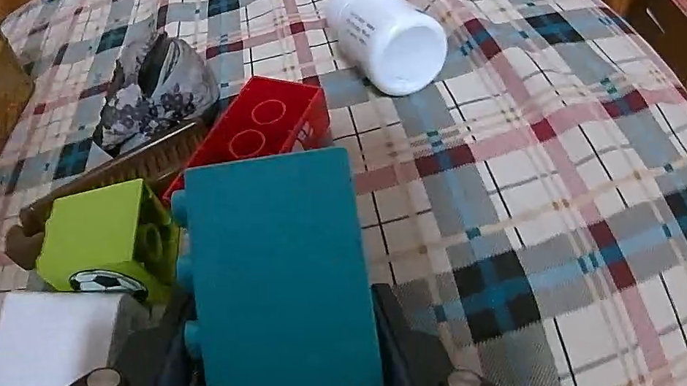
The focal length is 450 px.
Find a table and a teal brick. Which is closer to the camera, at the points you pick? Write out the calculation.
Table: at (531, 187), depth ≈ 13.1 cm
Teal brick: at (283, 297), depth ≈ 9.1 cm
Comparison: 9.1 < 13.1
Closer: teal brick
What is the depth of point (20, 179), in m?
0.212
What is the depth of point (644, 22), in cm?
60.8
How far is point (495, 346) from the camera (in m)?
0.106
